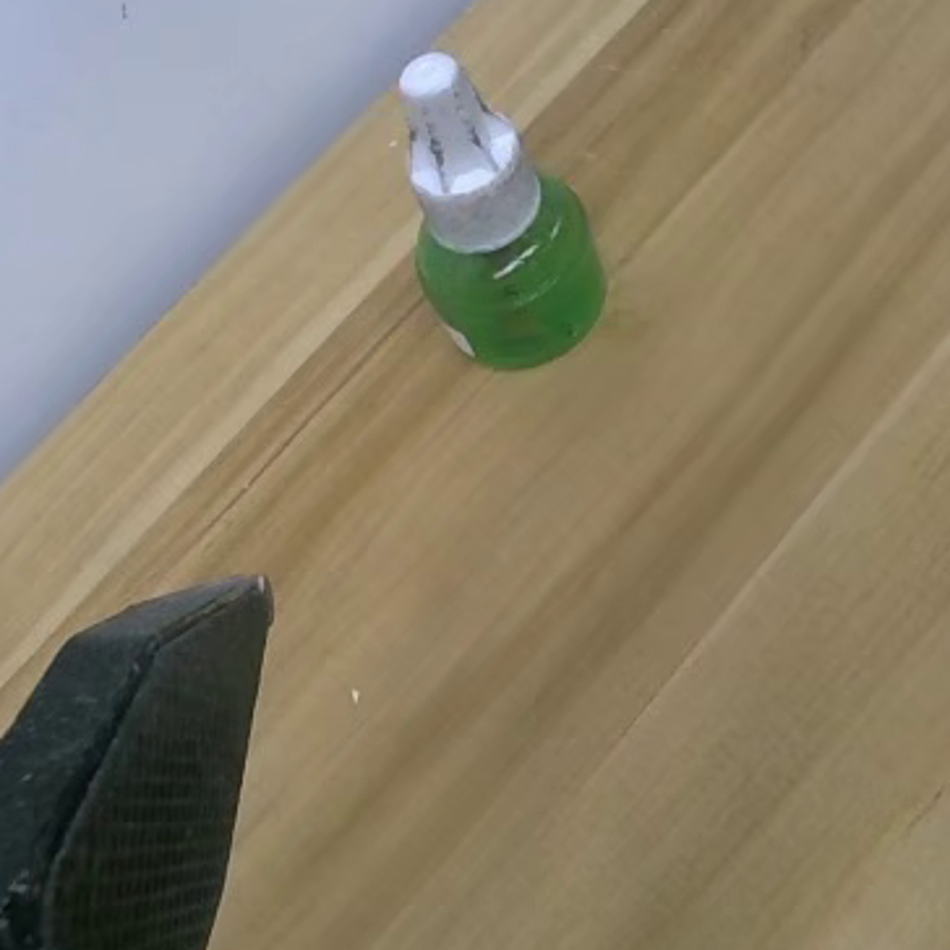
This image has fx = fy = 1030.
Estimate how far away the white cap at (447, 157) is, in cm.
22.8
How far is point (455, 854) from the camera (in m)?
0.221
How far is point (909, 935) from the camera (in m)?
0.193
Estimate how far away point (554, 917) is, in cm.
21.1
